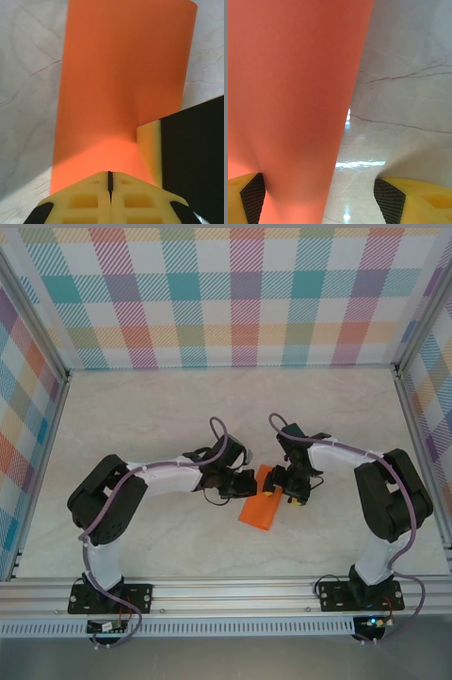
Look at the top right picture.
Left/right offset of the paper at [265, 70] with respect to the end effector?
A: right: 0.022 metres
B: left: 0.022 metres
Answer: B
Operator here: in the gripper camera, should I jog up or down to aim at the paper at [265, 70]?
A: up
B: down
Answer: A
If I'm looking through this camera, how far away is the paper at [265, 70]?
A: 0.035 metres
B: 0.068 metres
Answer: B
